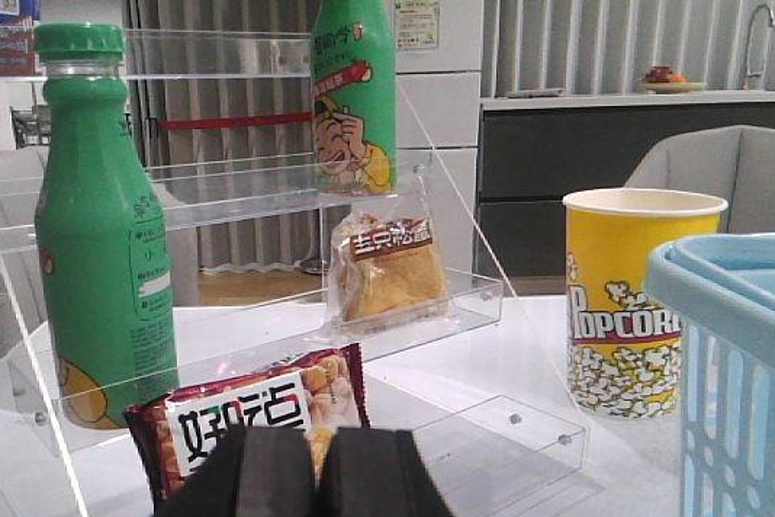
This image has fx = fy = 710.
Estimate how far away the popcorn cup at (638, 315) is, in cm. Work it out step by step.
Actual size: about 19.4 cm
Edges: (634, 417), (645, 189)
Size in pixels = sqrt((645 - 634)^2 + (417 - 189)^2) = 228 px
Distance = focal length * actual size / size in pixels = 710 * 19.4 / 228 = 60.4 cm
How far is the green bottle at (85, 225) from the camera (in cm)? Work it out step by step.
Actual size: about 6.2 cm
Edges: (37, 232), (162, 215)
Size in pixels = sqrt((162 - 37)^2 + (232 - 215)^2) = 126 px
Distance = focal length * actual size / size in pixels = 710 * 6.2 / 126 = 34.9 cm
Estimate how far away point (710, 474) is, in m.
0.36
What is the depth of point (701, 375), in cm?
35.1
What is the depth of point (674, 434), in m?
0.57
